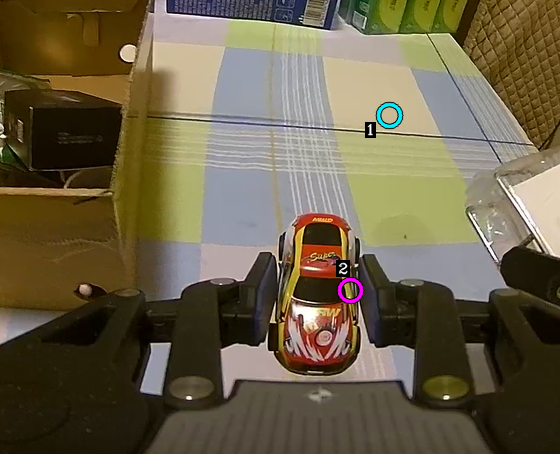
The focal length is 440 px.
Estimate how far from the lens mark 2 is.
14.0 cm.

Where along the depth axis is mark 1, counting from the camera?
54.0 cm.

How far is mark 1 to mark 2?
44.9 cm.

